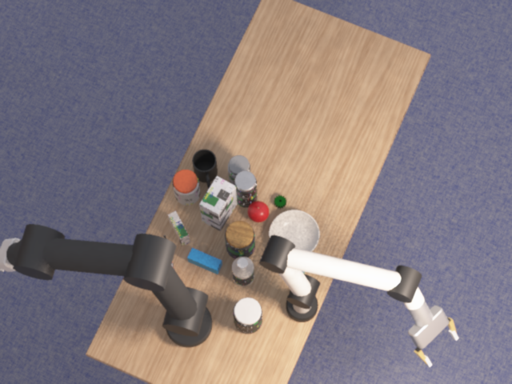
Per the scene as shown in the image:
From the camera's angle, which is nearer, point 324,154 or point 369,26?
point 324,154

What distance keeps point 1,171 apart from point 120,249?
1683mm

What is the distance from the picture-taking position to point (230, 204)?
3559mm

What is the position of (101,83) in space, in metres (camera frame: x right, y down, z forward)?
(-0.582, -0.408, 4.633)

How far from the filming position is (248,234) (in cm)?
348.3

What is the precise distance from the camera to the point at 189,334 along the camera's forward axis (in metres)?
3.381

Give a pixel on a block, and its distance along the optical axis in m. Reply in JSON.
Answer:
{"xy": [205, 261], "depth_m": 3.542}

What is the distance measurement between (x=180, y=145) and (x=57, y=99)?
50.1cm

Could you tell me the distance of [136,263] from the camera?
2.922m

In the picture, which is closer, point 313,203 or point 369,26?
point 313,203

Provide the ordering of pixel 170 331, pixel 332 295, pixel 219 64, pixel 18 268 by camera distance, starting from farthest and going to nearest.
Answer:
pixel 219 64
pixel 332 295
pixel 170 331
pixel 18 268

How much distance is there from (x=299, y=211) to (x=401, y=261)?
0.903 metres

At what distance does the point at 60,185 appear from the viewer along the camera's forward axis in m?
4.500

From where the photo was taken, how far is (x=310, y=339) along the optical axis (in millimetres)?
4302

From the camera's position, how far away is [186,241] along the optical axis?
3576mm

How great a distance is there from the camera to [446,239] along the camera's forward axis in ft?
14.493

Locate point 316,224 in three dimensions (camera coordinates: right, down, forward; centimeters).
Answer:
(17.6, 9.4, 358.7)

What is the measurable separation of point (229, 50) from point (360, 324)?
45.64 inches

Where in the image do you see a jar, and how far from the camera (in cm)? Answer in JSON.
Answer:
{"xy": [238, 166], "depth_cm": 357.4}
